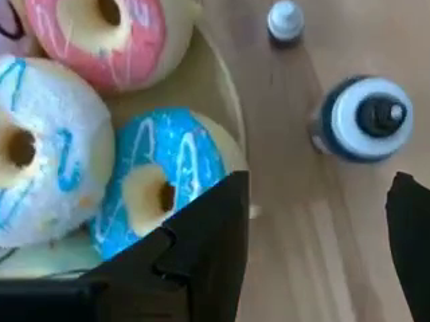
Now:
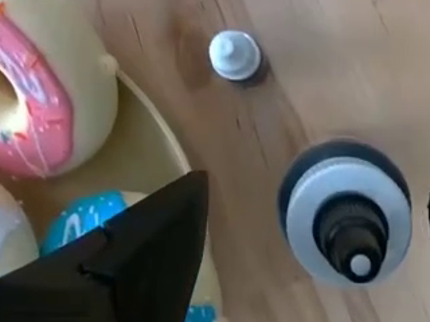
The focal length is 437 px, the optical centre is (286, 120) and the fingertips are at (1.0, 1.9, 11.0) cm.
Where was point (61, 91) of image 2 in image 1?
[161, 21]
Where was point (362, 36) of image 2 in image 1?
[372, 26]
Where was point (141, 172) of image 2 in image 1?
[203, 97]
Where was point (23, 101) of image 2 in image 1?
[128, 24]
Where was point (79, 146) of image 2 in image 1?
[160, 68]
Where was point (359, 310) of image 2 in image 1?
[343, 232]
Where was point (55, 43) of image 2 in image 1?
out of view
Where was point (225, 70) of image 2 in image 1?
[280, 28]
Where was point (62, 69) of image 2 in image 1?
[167, 5]
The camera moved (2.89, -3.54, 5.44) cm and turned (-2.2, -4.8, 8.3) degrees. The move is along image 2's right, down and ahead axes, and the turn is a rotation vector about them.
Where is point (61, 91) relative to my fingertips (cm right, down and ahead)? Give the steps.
Same point in image 1: (161, 21)
Lens distortion: small
Without the rotation = (161, 21) rotated by (2.2, 4.8, -8.3) degrees = (185, 22)
Parallax in x = 185 − 61 = 124 px
Pixels from centre = 185 − 286 = -101 px
Depth = (focal length × move right − pixels from centre × move ahead) ÷ parallax = (437 × 2.89 − (-101) × 5.44) ÷ 124 = (1262.93 − (-549.44)) ÷ 124 = 1812.37 ÷ 124 = 14.6 cm
Right of the camera = (x − centre x) × depth ÷ focal length = (61 − 286) × 14.6 ÷ 437 = -7.5 cm
Down from the camera = (y − centre y) × depth ÷ focal length = (91 − 120) × 14.6 ÷ 437 = -1.0 cm
Offset = (right, down, depth) − fingertips = (-7.5, -1.0, 14.6) − (1.0, 1.9, 11.0) = (-8.5, -2.9, 3.6) cm
If I closed now, would that point be between the fingertips? no
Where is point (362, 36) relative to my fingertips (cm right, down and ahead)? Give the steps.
Same point in image 1: (372, 26)
Lens distortion: small
Without the rotation = (372, 26) rotated by (2.2, 4.8, -8.3) degrees = (395, -8)
Parallax in y = -8 − 36 = -44 px
Pixels from centre = -8 − 120 = -128 px
Depth = (focal length × move down − pixels from centre × move ahead) ÷ parallax = (437 × (-3.54) − (-128) × 5.44) ÷ (-44) = (-1546.98 − (-696.32)) ÷ (-44) = -850.66 ÷ (-44) = 19.3 cm
Right of the camera = (x − centre x) × depth ÷ focal length = (362 − 286) × 19.3 ÷ 437 = 3.4 cm
Down from the camera = (y − centre y) × depth ÷ focal length = (36 − 120) × 19.3 ÷ 437 = -3.7 cm
Offset = (right, down, depth) − fingertips = (3.4, -3.7, 19.3) − (1.0, 1.9, 11.0) = (2.4, -5.6, 8.3) cm
If I closed now, would that point be between the fingertips? no
